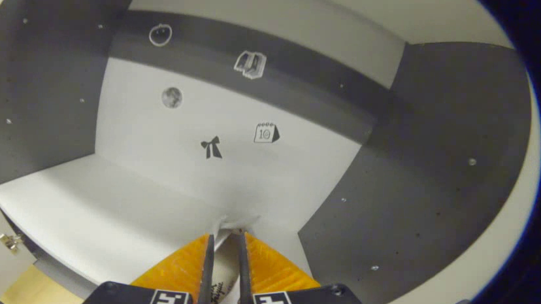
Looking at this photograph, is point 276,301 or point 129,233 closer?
point 276,301

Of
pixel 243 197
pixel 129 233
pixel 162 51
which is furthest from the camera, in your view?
pixel 243 197

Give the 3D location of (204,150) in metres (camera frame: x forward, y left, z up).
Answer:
(0.355, 0.115, 0.004)

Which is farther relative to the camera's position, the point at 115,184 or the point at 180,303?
the point at 115,184

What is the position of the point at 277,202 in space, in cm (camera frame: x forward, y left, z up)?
(39.3, -1.6, -10.9)

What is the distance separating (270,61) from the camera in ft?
0.97

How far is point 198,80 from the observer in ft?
1.00

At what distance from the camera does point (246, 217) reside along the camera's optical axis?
40.4cm

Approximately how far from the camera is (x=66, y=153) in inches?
9.85

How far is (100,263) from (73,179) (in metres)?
0.20

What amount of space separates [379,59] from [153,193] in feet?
1.59

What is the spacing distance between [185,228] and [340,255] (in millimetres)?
238

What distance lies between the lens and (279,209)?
1.311 feet

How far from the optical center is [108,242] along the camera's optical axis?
6.94 inches

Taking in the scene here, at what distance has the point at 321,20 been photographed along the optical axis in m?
0.26

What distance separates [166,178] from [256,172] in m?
0.18

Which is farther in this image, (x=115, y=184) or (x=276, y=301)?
(x=115, y=184)

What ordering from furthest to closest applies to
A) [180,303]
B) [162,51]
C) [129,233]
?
1. [162,51]
2. [129,233]
3. [180,303]

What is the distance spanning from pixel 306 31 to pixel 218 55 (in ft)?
0.48

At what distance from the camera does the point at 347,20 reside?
10.28 inches

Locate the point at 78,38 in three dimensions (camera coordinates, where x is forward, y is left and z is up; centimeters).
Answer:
(16.4, 27.2, 20.5)

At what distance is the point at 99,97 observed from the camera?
0.30m

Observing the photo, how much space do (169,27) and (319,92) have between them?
275mm
